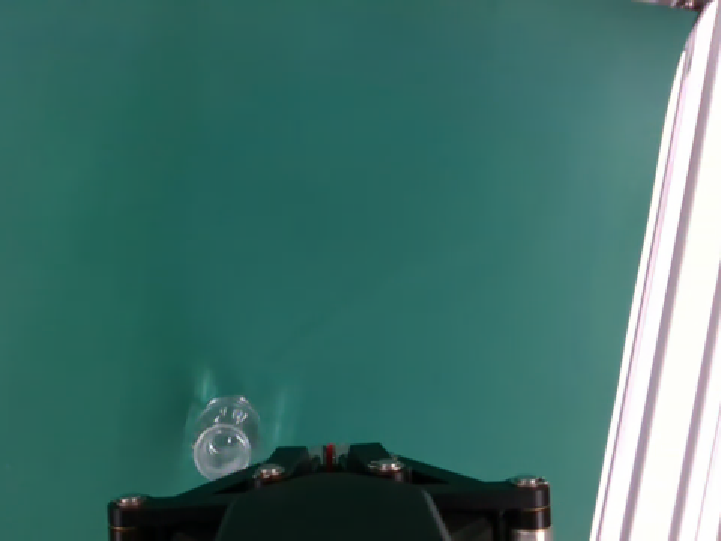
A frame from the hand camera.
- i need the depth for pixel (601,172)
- About 52.9cm
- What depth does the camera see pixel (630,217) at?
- About 53.1cm
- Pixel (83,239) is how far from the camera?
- About 47.7cm
